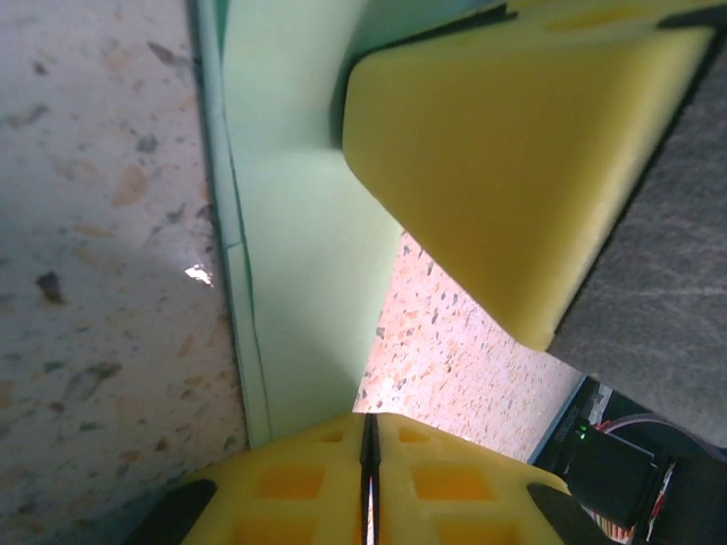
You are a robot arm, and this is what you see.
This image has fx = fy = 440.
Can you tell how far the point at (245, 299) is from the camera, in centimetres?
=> 6.2
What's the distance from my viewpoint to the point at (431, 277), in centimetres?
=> 10.4
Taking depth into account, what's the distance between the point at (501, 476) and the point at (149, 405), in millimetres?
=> 50
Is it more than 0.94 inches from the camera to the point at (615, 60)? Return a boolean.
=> true
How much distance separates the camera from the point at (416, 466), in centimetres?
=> 6.8
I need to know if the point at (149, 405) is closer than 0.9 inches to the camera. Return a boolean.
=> false
